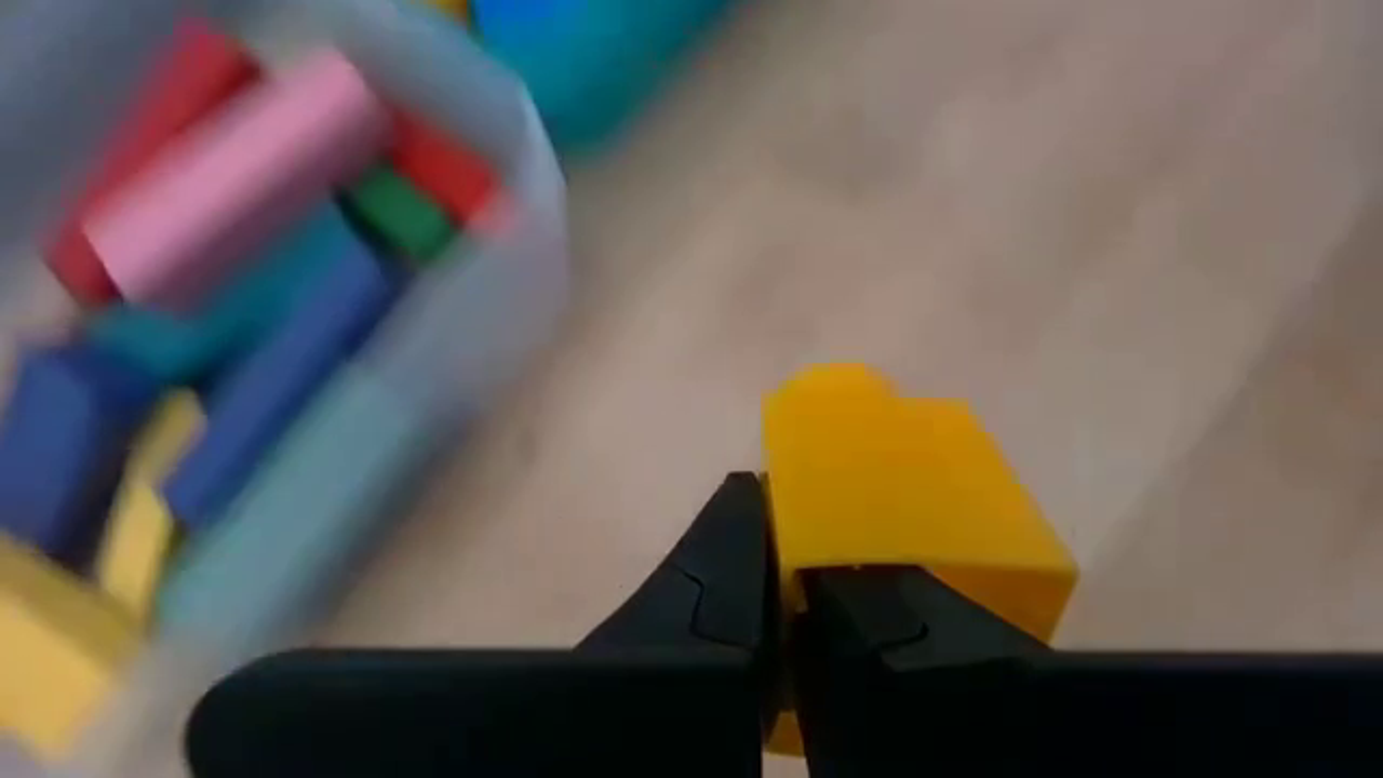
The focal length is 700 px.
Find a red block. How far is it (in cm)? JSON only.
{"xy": [444, 169], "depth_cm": 17.8}
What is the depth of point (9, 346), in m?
0.202
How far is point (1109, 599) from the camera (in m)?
0.177
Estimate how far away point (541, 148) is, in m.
0.141
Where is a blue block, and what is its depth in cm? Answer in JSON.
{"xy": [266, 390], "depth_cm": 15.8}
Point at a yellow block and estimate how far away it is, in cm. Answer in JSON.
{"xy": [141, 528], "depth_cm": 16.0}
